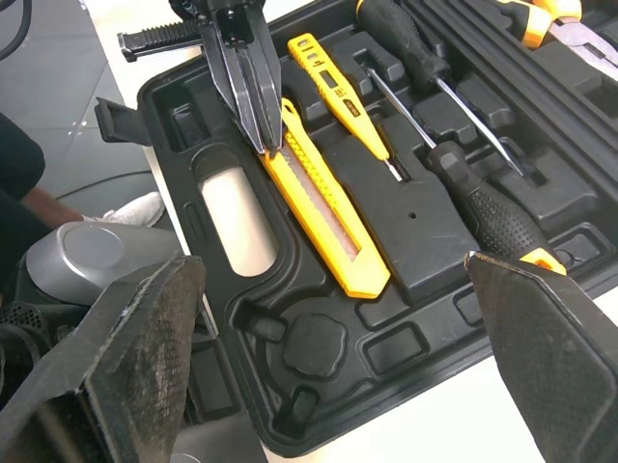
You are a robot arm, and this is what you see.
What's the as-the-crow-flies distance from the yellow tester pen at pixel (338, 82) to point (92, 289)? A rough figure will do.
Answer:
roughly 30 centimetres
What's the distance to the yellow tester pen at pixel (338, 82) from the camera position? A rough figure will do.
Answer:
roughly 23 centimetres
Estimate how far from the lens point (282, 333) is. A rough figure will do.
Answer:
roughly 18 centimetres
